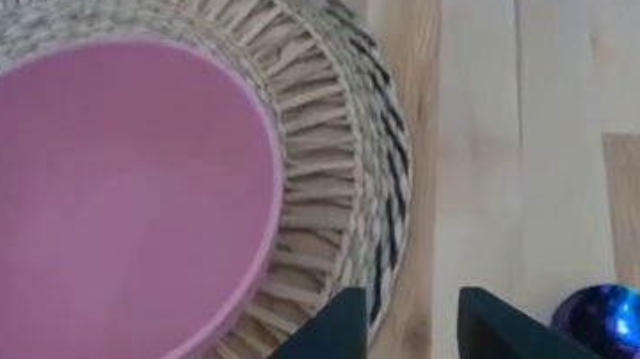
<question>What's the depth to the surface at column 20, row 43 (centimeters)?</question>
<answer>36.6</answer>
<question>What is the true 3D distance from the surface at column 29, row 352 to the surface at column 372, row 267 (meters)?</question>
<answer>0.149</answer>
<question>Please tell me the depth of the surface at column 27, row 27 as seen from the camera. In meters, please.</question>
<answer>0.371</answer>
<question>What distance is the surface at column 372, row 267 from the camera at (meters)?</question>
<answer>0.273</answer>
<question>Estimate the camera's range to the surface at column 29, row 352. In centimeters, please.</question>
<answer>23.3</answer>
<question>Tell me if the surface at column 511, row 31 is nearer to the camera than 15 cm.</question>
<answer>no</answer>
